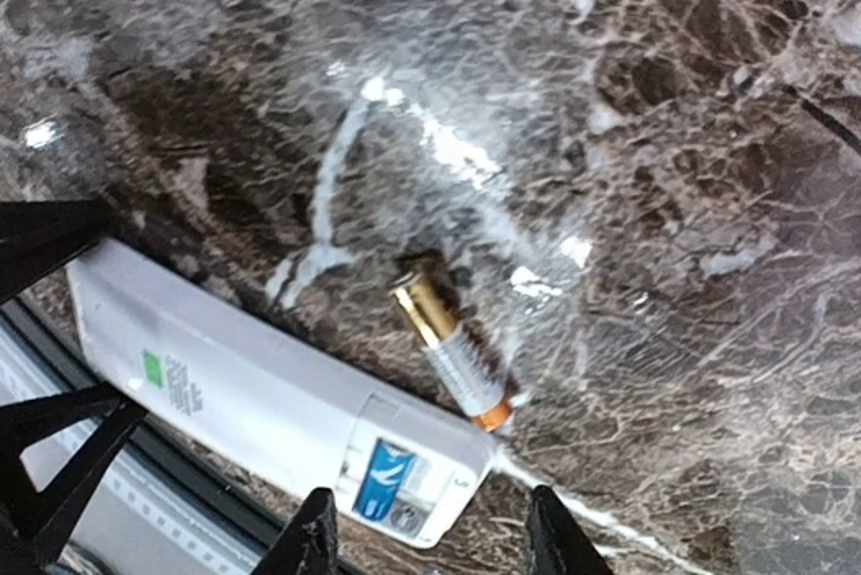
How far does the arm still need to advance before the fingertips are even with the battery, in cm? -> 3.3 cm.
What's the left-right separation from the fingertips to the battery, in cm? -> 0.7 cm right.
